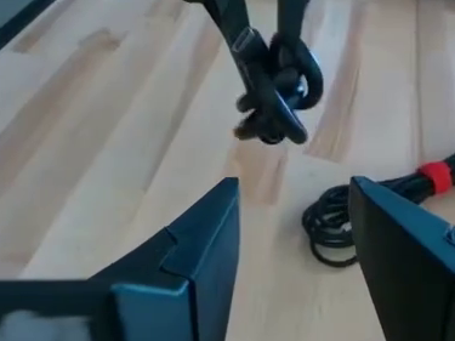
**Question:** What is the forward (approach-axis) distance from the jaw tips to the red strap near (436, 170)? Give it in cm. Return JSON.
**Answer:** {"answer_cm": 14.2}

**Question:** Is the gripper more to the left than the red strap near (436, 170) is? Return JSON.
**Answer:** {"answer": true}

